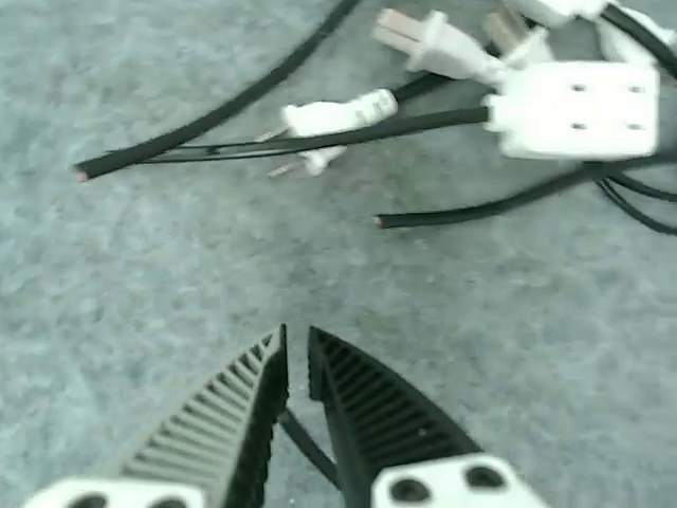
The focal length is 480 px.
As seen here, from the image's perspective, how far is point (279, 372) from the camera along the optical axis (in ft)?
0.384

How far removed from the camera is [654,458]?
195mm

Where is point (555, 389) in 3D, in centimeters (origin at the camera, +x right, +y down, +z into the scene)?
(8.6, 5.3, 18.9)

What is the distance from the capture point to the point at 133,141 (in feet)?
0.550

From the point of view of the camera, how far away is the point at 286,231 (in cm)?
17.5

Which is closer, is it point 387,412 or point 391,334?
point 387,412

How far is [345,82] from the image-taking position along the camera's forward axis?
0.589ft

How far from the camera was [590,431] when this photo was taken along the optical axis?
0.625 feet

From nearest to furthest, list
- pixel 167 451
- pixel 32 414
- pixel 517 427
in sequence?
1. pixel 167 451
2. pixel 32 414
3. pixel 517 427

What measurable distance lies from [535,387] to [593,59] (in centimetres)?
13.5

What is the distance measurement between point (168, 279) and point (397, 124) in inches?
3.76

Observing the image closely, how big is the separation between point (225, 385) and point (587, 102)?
142mm

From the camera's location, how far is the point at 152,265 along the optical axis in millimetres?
167

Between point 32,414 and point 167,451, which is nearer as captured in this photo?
point 167,451

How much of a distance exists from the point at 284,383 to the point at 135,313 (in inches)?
2.87

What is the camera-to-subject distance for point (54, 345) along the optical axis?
0.162 m

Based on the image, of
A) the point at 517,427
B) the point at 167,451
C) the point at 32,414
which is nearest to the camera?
the point at 167,451

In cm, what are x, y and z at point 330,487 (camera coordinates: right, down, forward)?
(-0.2, 8.5, 17.4)

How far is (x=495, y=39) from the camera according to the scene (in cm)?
18.1

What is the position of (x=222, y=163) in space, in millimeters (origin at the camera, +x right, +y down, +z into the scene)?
(-41, -33, 172)

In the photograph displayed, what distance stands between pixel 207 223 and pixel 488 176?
10.8cm

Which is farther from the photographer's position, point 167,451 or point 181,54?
point 181,54

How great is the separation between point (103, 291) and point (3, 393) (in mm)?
46
